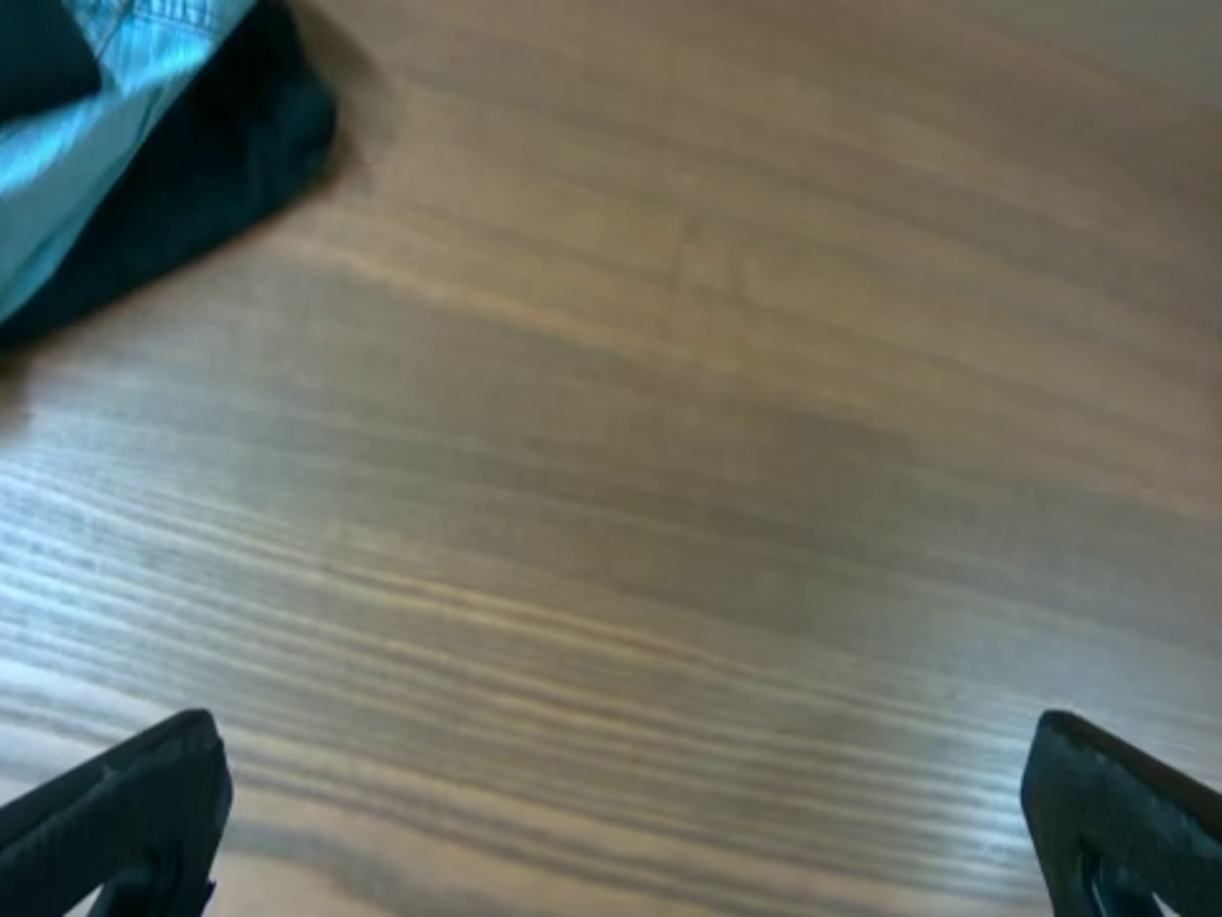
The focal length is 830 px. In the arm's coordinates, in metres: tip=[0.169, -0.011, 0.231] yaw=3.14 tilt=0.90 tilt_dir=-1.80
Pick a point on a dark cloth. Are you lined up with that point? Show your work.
Dark cloth: at (232, 154)
Spot straight below the gripper: (449, 801)
Error right in the image ≈ -0.122 m
Error up in the image ≈ 0.264 m
Image right, in the arm's axes = (cos(yaw), sin(yaw)) = (cos(3.14), sin(3.14)) = (-1.000, 0.002)
Image up, in the arm's axes = (-sin(yaw), cos(yaw)) = (-0.002, -1.000)
Move = error right · image right + error up · image up = -0.122 · (-1.000, 0.002) + 0.264 · (-0.002, -1.000) = (0.121, -0.264) m
Target = tip + move = (0.169, -0.011) + (0.121, -0.264) = (0.290, -0.275) m
Length of the move = √(0.121² + (-0.264)²) = 0.290 m
Lined up (within 0.02 m)? 0.290 ≥ 0.02, so no
